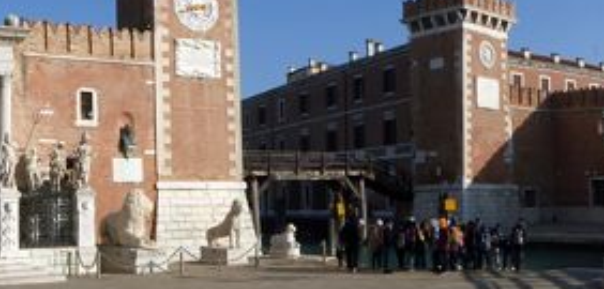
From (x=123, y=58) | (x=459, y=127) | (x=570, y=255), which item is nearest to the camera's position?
(x=123, y=58)

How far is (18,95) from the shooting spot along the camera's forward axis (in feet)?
85.7

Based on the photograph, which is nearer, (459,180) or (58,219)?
(58,219)

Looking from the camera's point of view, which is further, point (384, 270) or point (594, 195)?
point (594, 195)

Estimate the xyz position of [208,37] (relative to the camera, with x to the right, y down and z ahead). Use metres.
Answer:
(-2.80, -3.23, 29.47)

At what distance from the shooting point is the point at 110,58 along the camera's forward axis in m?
27.8

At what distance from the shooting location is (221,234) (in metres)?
27.1

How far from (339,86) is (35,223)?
32.7 meters

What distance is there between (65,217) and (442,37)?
77.9 feet

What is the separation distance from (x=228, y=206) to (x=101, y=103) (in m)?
4.94

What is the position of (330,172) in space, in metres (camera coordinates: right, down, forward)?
(1.23, 1.18, 41.72)

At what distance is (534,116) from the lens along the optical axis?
4686cm

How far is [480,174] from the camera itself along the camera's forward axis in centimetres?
4314

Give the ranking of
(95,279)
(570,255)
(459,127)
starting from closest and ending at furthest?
1. (95,279)
2. (570,255)
3. (459,127)

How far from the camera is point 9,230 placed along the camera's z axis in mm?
22634

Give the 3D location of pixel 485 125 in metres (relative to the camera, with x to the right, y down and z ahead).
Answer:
(8.16, -0.86, 43.55)

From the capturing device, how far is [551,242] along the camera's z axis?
41.0 metres

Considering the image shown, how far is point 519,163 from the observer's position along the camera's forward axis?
45.6 metres

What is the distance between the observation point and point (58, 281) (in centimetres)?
2184

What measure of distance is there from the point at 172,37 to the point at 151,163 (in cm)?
379

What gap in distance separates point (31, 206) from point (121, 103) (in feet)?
14.8

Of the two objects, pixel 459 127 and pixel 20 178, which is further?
pixel 459 127

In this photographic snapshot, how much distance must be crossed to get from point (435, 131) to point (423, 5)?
5805mm
